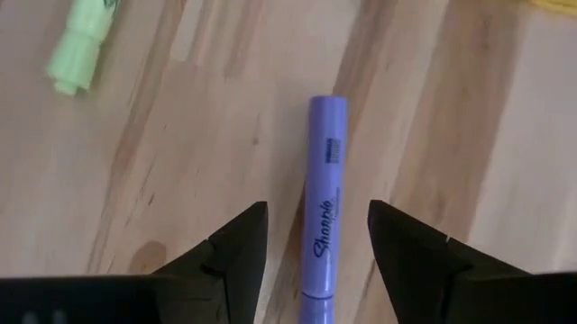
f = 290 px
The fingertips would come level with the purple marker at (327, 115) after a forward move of 3.9 centimetres.
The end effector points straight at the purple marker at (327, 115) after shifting 0.5 centimetres to the right and 2.8 centimetres up.
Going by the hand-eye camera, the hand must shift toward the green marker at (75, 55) up.
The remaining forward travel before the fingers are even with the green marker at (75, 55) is 5.3 centimetres.
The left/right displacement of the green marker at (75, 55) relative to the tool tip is 11.7 centimetres to the left.
